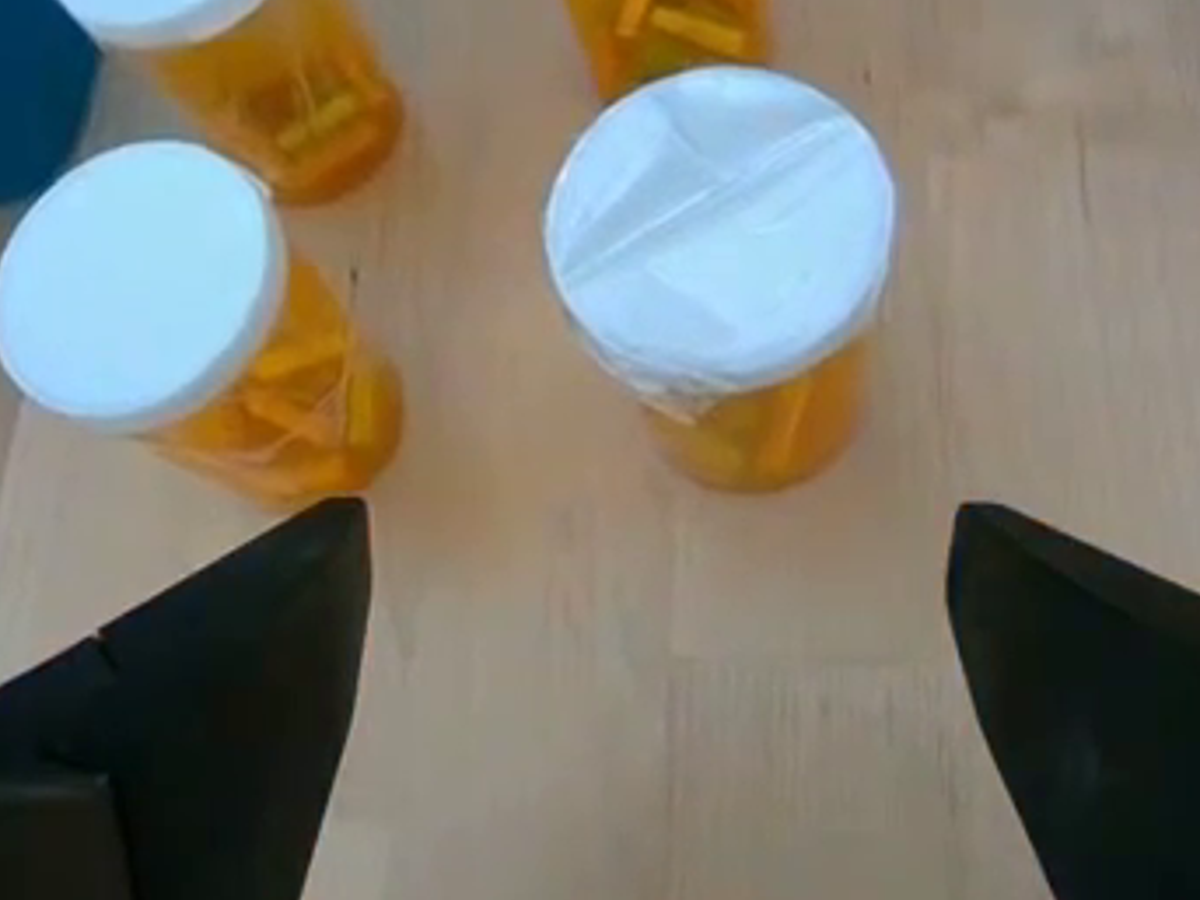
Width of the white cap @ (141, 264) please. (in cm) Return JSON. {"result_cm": 4.5}
